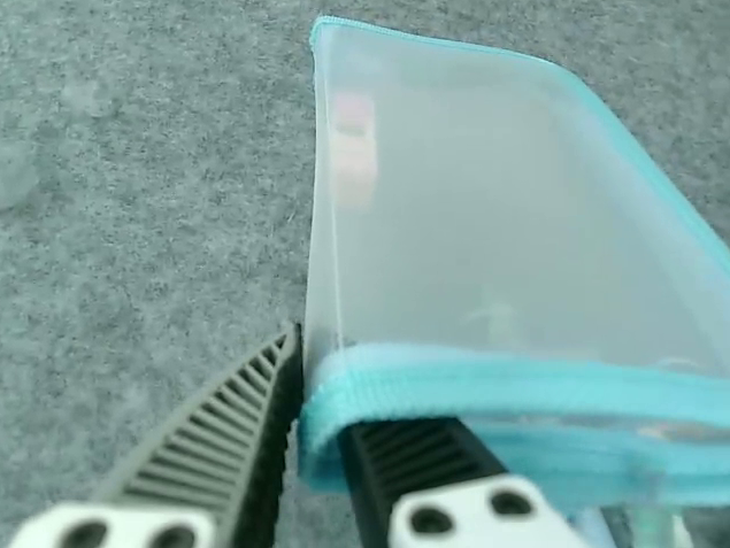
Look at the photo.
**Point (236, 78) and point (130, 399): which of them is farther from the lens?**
Point (236, 78) is further away.

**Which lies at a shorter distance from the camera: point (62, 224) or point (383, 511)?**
Point (383, 511) sits closer.

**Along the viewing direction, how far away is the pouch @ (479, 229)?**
I'd say 20.9 centimetres.

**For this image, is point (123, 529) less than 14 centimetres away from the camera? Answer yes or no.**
yes

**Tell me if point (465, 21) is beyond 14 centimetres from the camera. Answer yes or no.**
yes

